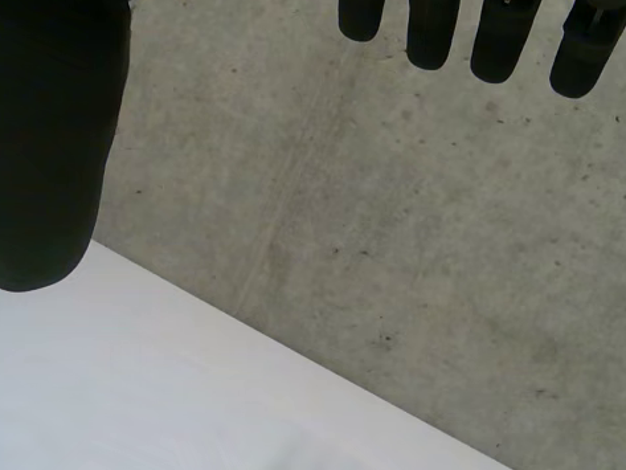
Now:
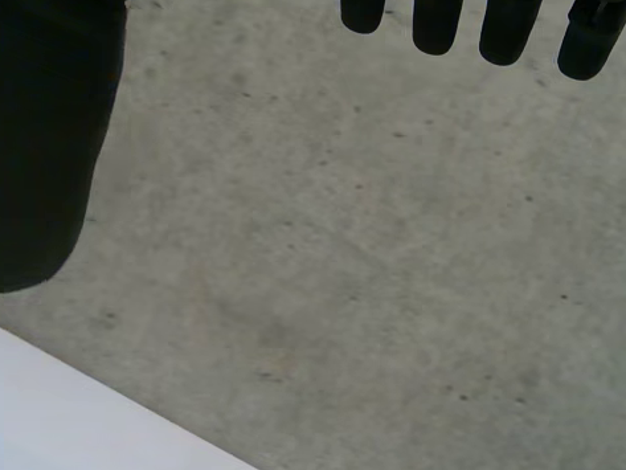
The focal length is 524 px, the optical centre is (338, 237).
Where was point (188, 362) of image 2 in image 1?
[463, 379]
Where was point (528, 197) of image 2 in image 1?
out of view
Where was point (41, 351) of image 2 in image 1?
[332, 372]
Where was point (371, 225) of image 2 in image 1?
out of view
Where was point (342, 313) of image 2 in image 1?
[618, 326]
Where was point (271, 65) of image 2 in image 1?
[522, 89]
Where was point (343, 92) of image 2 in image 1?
[600, 103]
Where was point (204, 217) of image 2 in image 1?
[468, 242]
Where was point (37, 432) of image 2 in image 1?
[359, 445]
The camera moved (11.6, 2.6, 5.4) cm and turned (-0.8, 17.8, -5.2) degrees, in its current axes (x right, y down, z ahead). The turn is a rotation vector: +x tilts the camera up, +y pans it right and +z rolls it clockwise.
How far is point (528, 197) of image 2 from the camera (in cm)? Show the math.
In image 1: out of view, so can't triangulate
Depth by eye ≈ 64.9 cm
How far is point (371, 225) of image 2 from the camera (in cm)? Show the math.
In image 1: out of view, so can't triangulate
Depth by eye ≈ 64.1 cm
